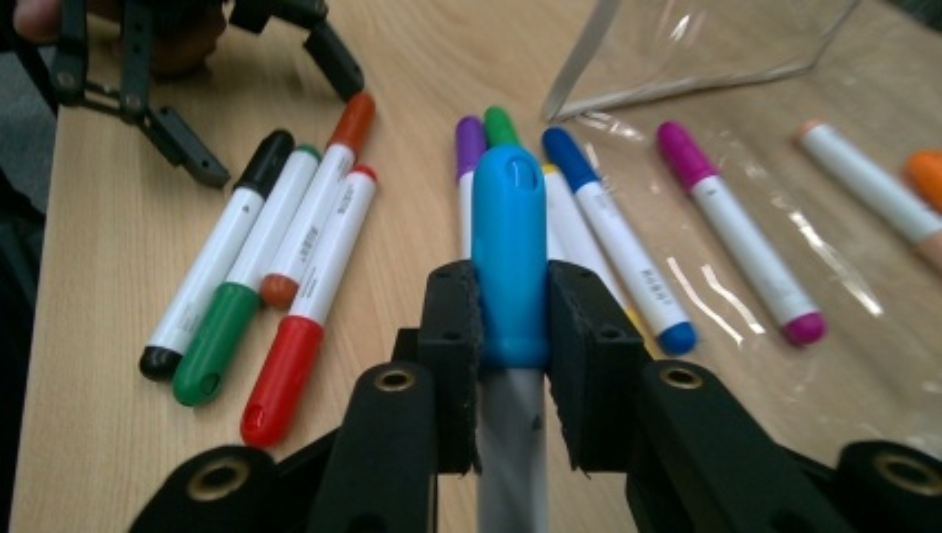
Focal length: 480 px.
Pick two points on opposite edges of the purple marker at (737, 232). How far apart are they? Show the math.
Real size ≈ 13.0 cm
Endpoints: (662, 127), (815, 341)
Size in pixels = √((815 - 662)² + (341 - 127)²) = 263 px
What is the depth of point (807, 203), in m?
0.25
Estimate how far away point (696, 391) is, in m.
0.07
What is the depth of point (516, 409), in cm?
9.0
